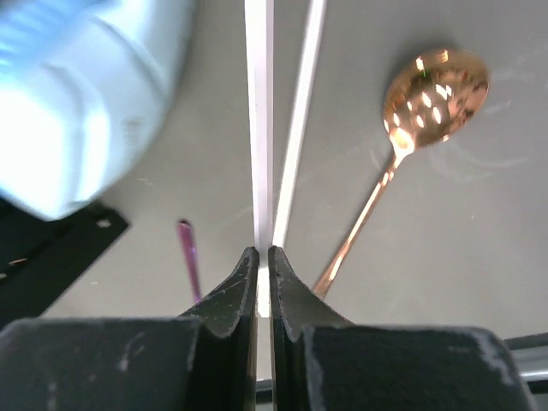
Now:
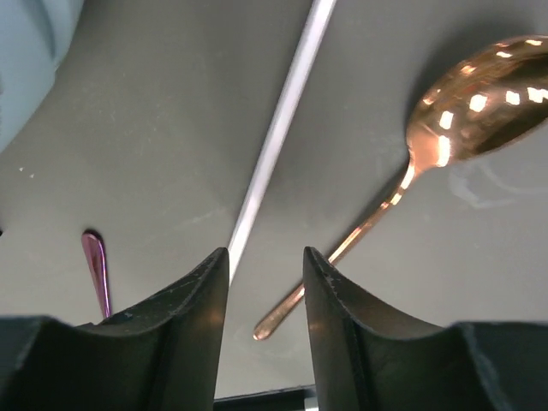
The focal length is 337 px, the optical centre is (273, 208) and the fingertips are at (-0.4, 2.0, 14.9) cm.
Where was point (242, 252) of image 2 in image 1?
[286, 230]
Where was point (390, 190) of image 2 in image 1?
[385, 173]
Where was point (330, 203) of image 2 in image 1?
[342, 187]
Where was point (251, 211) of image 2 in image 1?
[287, 200]
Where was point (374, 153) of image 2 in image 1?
[366, 146]
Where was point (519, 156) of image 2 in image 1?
[480, 136]
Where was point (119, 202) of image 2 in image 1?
[201, 198]
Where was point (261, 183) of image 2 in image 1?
[291, 177]
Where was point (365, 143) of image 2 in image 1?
[358, 139]
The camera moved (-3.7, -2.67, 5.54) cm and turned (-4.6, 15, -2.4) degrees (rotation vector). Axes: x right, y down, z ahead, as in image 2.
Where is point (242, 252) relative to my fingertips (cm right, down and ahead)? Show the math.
Same point in image 1: (286, 230)
Lens distortion: small
Corrected for the turn = (286, 230) rotated by (4.6, -15, 2.4) degrees = (196, 202)
Parallax in y = 202 - 252 = -50 px
Pixels from centre = 202 - 208 = -6 px
Depth = (focal length × move down - pixels from centre × move ahead) / parallax = (337 × (-2.67) - (-6) × 5.54) / (-50) = (-899.79 - (-33.24)) / (-50) = -866.55 / (-50) = 17.3 cm
Right of the camera = (x - centre x) × depth / focal length = (242 - 273) × 17.3 / 337 = -1.6 cm
Down from the camera = (y - centre y) × depth / focal length = (252 - 208) × 17.3 / 337 = 2.3 cm
Offset = (right, down, depth) - fingertips = (-1.6, 2.3, 17.3) - (-0.4, 2.0, 14.9) = (-1.2, 0.3, 2.4) cm
Would closing now pinch that exact spot? no
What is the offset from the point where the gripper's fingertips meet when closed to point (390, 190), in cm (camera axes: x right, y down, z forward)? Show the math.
Same point in image 1: (385, 173)
Lens distortion: small
Corrected for the turn = (385, 173) rotated by (4.6, -15, 2.4) degrees = (295, 150)
Parallax in x = 295 - 390 = -95 px
Pixels from centre = 295 - 273 = 22 px
Depth = (focal length × move right - pixels from centre × move ahead) / parallax = (337 × (-3.7) - 22 × 5.54) / (-95) = (-1246.9 - 121.88) / (-95) = -1368.78 / (-95) = 14.4 cm
Right of the camera = (x - centre x) × depth / focal length = (390 - 273) × 14.4 / 337 = 5.0 cm
Down from the camera = (y - centre y) × depth / focal length = (190 - 208) × 14.4 / 337 = -0.8 cm
Offset = (right, down, depth) - fingertips = (5.0, -0.8, 14.4) - (-0.4, 2.0, 14.9) = (5.4, -2.8, -0.5) cm
Would closing now pinch that exact spot? no
